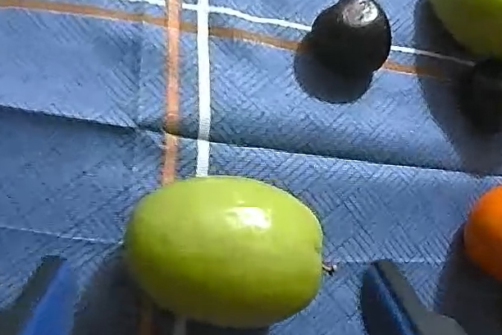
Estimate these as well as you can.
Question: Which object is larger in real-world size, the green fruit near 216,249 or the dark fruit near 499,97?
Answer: the green fruit

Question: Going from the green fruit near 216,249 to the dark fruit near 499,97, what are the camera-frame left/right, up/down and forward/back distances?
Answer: right by 4.0 in, up by 1.5 in, forward by 1.9 in

